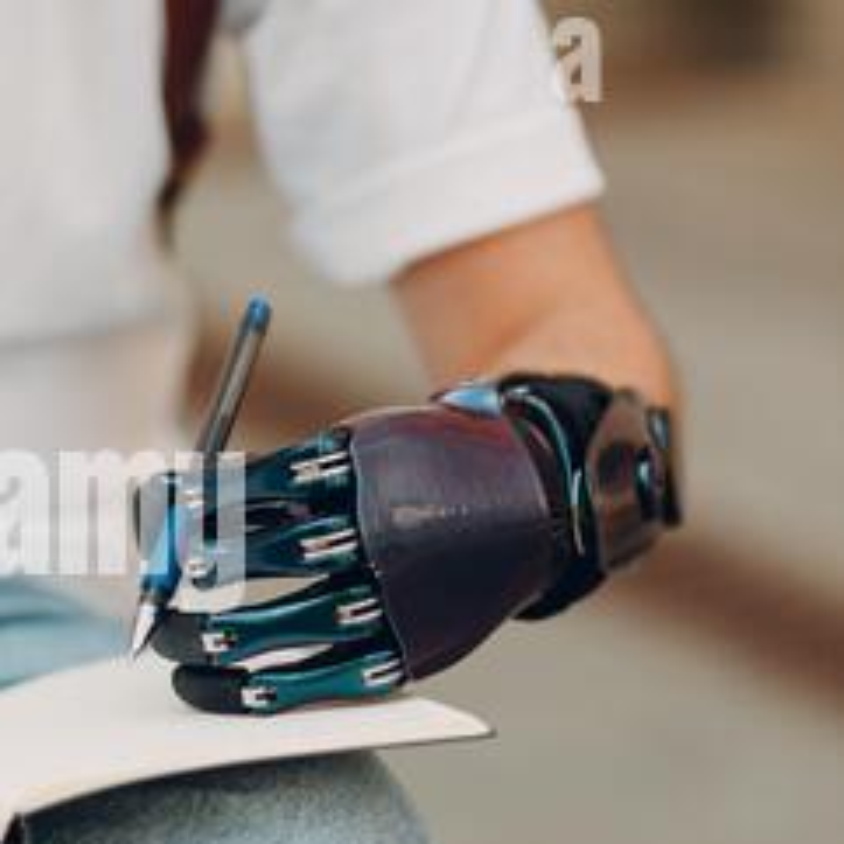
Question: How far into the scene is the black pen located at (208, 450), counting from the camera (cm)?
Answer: 102.6 cm.

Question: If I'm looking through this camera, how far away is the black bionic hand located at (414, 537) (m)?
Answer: 1.032 m.

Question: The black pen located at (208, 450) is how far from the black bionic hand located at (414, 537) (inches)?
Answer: 2.4 in.

